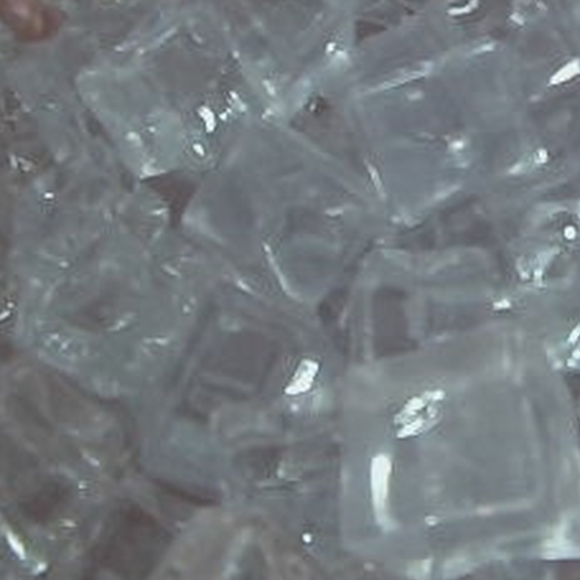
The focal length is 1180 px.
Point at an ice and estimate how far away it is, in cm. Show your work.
Position in the image: (466, 474)
Opposite edges: (341, 478), (574, 434)
Apparent span = sqrt((574 - 341)**2 + (478 - 434)**2) = 237 px
True span ~ 2.9 cm
Depth = focal length * true span / apparent span = 1180 * 2.9 / 237 = 14.4 cm
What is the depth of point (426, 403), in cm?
14.9
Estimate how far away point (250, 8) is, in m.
0.20
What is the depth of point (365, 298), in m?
0.17
